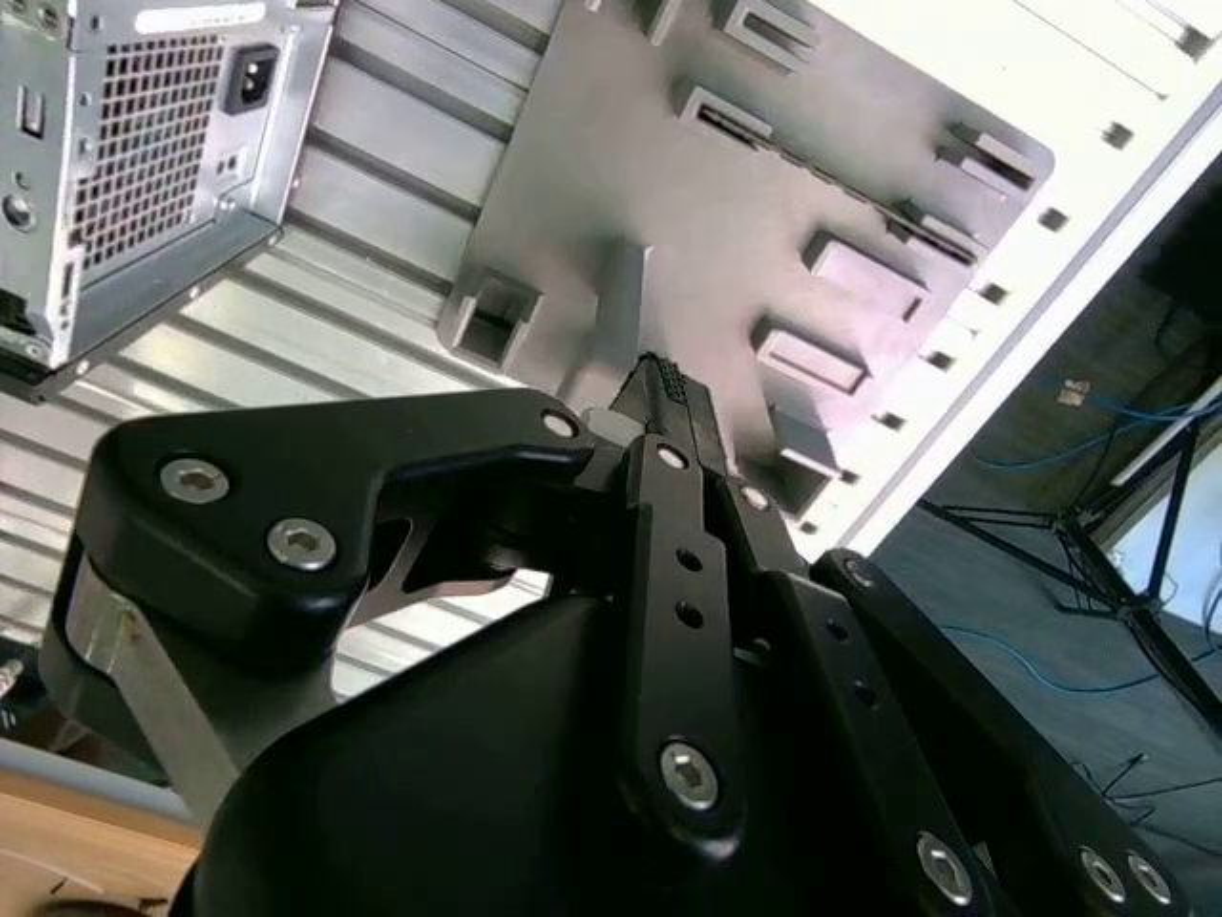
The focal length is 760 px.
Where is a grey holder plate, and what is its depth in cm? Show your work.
Pixel: (694, 167)
Edges: (520, 124), (935, 323)
Apparent size = √((935 - 520)² + (323 - 124)²) = 460 px
True size ≈ 21.3 cm
Distance from the camera = focal length × true size / apparent size = 760 × 21.3 / 460 = 35.2 cm
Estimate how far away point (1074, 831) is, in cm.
8.4
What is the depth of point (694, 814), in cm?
6.2
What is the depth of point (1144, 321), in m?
1.217
